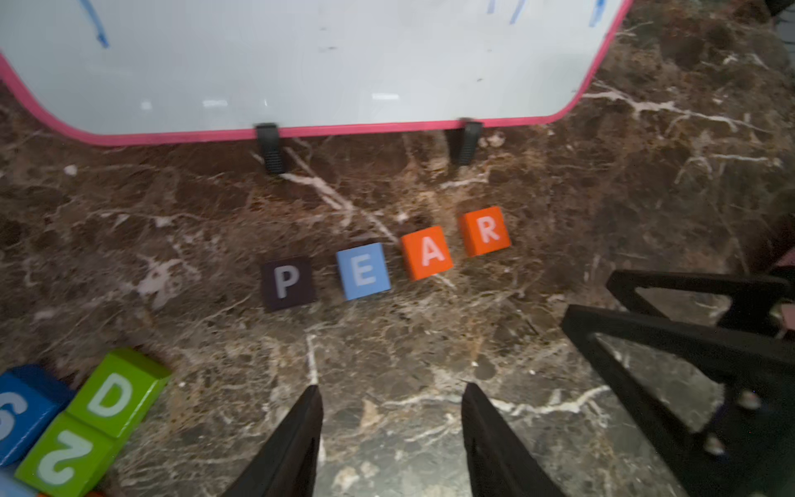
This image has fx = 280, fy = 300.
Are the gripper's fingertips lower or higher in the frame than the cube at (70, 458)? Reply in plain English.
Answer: The gripper's fingertips are higher in the frame.
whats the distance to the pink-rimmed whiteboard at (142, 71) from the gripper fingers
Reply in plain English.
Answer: The gap from the gripper tips to the pink-rimmed whiteboard at (142, 71) is around 0.187 meters.
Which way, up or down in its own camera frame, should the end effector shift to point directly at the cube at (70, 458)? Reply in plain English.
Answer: In the camera picture, the vertical way to aim at the cube at (70, 458) is down.
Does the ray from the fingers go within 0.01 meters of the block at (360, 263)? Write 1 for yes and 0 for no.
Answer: 0
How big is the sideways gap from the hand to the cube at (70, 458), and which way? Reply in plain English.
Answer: The TCP must translate sideways to align with the cube at (70, 458), by 0.155 meters left.
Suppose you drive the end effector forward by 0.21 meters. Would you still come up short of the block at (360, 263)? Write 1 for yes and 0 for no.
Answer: 0
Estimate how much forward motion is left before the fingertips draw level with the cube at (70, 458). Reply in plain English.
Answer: Depth-wise, along the approach, the cube at (70, 458) lies in front of the fingers by 0.014 meters.
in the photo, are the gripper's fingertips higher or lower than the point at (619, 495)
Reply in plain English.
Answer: In the photo, the gripper's fingertips appear higher than the point at (619, 495).
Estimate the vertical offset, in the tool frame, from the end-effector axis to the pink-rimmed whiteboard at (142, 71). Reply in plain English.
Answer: The up/down offset of the pink-rimmed whiteboard at (142, 71) from the tool axis, in the tool frame, is 0.096 meters up.
